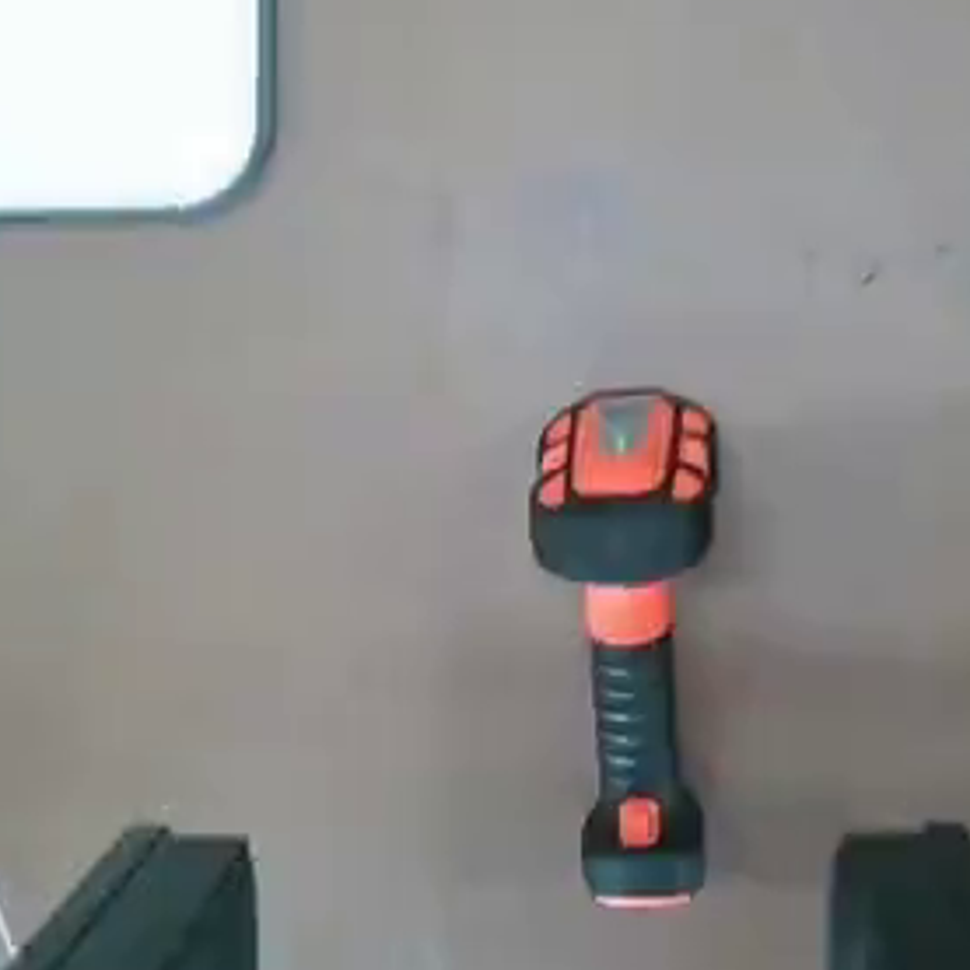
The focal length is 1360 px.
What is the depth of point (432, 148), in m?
0.584
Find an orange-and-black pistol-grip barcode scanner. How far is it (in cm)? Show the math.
Pixel: (632, 456)
Edge pixels: (610, 905), (628, 390)
Size in the image = √((628 − 610)² + (905 − 390)²) = 515 px
True size ≈ 20.3 cm
Distance = focal length × true size ÷ size in the image = 1360 × 20.3 ÷ 515 = 53.6 cm
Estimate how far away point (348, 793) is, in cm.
59.6
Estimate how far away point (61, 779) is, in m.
0.606
